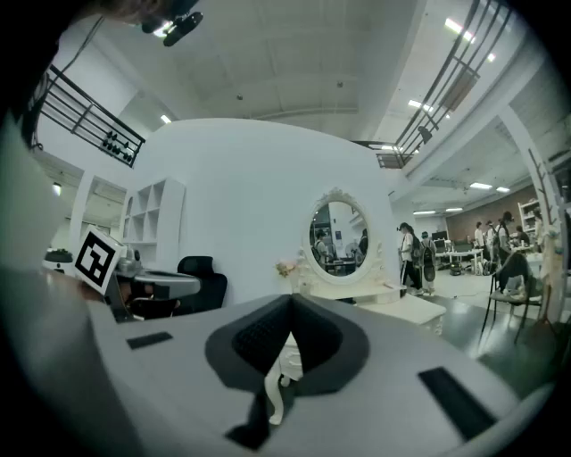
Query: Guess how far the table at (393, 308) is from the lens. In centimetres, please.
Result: The camera is 62.4 centimetres from the table at (393, 308).
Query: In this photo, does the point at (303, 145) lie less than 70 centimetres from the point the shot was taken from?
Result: no
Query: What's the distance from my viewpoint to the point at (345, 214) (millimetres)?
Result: The point at (345, 214) sits about 1013 millimetres away.
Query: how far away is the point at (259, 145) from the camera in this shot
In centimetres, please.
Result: Somewhere near 124.1 centimetres.
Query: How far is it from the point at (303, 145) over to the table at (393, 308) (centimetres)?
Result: Roughly 147.3 centimetres in a straight line.
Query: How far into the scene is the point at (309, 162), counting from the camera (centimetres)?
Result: I'd say 111.4 centimetres.
